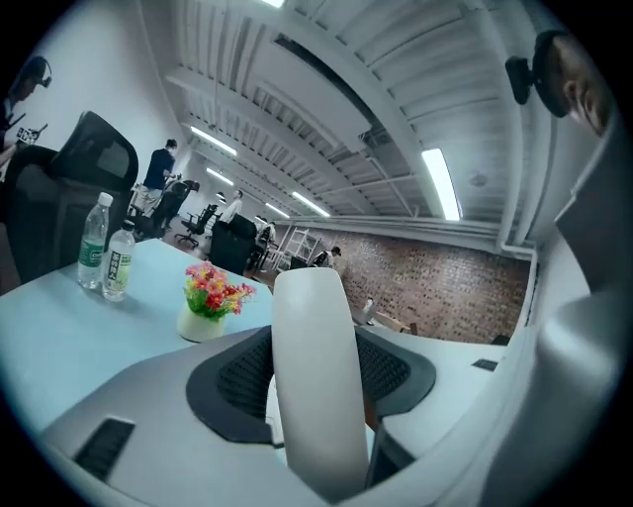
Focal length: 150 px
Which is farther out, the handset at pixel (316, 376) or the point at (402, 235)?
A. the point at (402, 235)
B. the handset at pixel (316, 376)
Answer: A.
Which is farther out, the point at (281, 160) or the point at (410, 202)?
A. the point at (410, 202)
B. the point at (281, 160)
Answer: B.
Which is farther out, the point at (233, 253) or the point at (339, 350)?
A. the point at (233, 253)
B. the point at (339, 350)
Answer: A.
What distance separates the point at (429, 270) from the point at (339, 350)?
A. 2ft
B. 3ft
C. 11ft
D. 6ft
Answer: C.
